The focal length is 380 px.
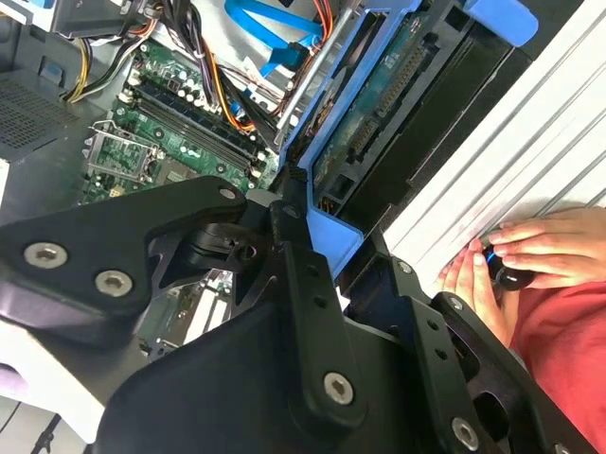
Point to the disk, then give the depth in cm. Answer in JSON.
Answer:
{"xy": [383, 113], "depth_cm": 11.8}

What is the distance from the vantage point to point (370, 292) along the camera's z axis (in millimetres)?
123

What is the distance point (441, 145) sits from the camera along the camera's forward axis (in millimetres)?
115

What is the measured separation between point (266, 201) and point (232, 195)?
0.047ft

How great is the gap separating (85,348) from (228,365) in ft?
0.081

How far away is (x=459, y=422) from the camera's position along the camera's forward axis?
0.223 feet

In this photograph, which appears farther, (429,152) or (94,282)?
(429,152)

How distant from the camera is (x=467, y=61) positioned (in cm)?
10.5

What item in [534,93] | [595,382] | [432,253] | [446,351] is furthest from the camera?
[595,382]

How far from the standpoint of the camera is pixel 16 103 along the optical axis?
0.331 meters

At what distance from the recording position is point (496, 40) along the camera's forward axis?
0.333 ft

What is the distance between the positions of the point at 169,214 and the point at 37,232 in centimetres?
2.8

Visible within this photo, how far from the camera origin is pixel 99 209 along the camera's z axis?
0.079 metres

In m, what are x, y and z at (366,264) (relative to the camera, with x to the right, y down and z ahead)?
(0.022, 0.013, 0.129)

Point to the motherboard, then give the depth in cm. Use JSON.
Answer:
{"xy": [171, 142], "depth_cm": 40.7}

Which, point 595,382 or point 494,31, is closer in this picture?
point 494,31

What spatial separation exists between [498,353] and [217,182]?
0.301 feet

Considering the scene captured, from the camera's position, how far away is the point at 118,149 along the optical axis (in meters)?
0.413

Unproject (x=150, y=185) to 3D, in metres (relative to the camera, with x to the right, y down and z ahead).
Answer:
(-0.175, -0.046, 0.434)
